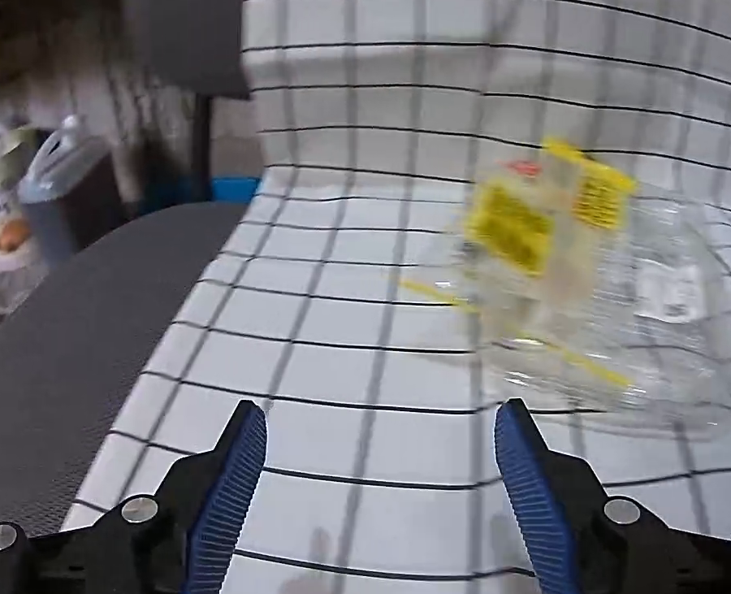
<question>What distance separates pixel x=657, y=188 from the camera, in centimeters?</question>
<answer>It's about 36.5 cm away.</answer>
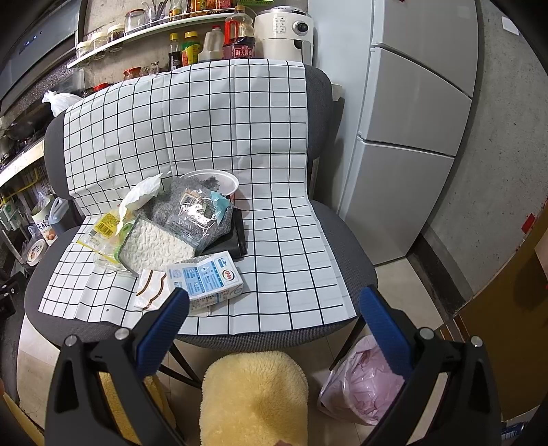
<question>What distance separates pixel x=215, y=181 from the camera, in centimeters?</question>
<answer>It's about 42.9 cm away.</answer>
